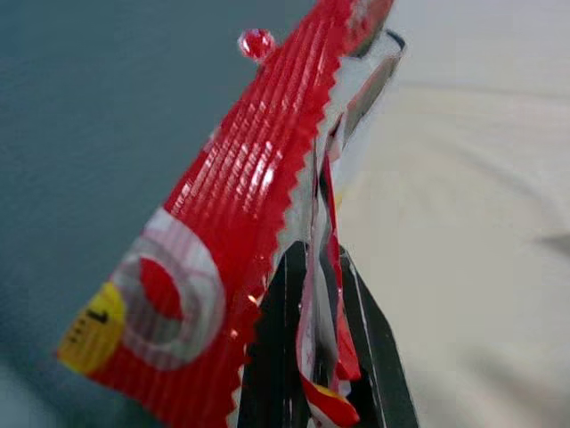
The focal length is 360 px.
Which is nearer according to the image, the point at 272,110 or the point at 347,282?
the point at 347,282

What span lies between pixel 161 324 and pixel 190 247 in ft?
0.071

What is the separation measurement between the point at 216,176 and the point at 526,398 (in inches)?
12.29

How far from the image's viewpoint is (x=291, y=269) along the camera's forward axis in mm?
83

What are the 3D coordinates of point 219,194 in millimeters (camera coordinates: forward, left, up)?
(112, 21, 5)

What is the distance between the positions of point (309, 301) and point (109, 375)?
0.052 m

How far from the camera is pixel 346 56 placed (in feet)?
0.435

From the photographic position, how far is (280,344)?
0.068 meters

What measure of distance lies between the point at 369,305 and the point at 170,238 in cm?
5.8

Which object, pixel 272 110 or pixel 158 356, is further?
pixel 272 110

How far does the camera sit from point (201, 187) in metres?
0.113

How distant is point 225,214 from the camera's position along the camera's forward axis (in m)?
0.109

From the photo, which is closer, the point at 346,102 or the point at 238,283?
the point at 238,283

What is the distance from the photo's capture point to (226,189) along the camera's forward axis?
11.3cm

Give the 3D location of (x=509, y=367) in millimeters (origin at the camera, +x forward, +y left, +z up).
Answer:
(305, -189, -132)

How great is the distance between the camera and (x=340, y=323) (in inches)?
2.80

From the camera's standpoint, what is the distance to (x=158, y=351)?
9.0cm

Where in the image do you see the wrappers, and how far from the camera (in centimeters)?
(223, 232), 10.7 centimeters
